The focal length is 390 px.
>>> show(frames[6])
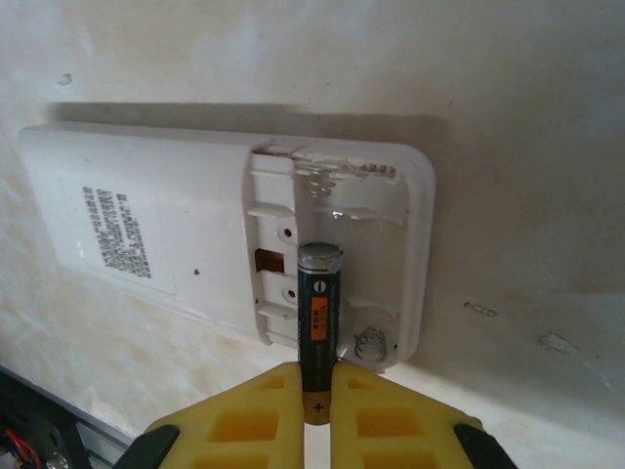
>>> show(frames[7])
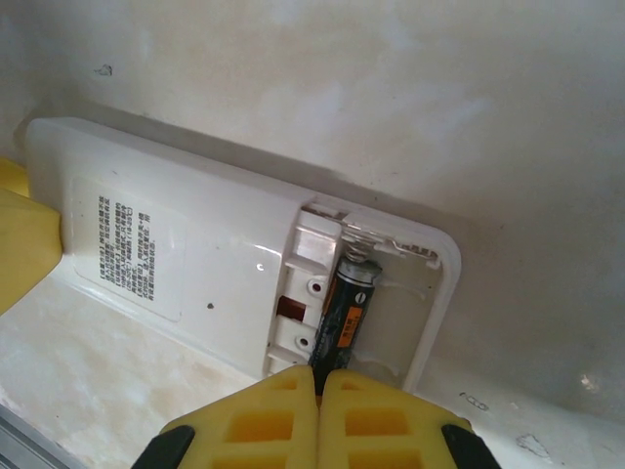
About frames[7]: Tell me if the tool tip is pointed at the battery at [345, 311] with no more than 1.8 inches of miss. Yes
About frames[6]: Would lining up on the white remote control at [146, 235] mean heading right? No
